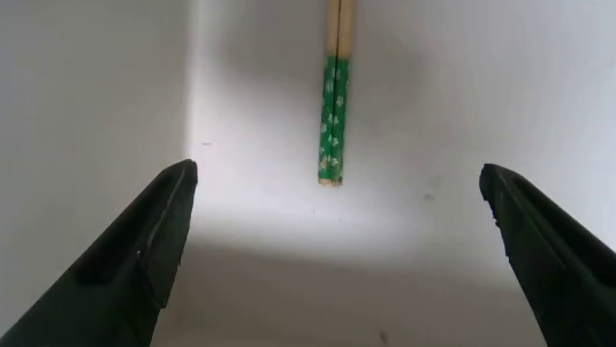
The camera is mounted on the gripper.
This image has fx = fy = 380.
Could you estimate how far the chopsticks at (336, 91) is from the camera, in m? 0.222 m
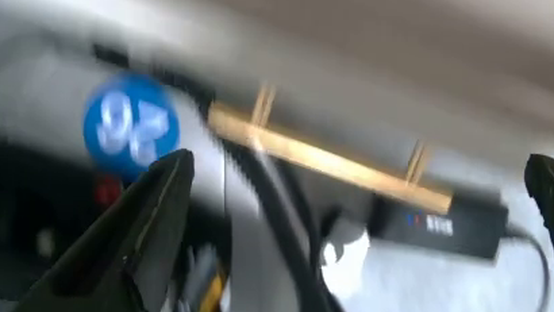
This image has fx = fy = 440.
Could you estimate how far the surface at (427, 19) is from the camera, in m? 0.304 m
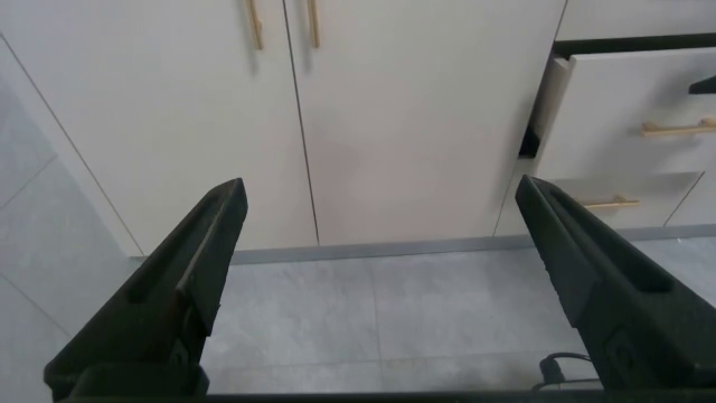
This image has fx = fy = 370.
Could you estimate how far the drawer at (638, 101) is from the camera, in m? 0.625 m
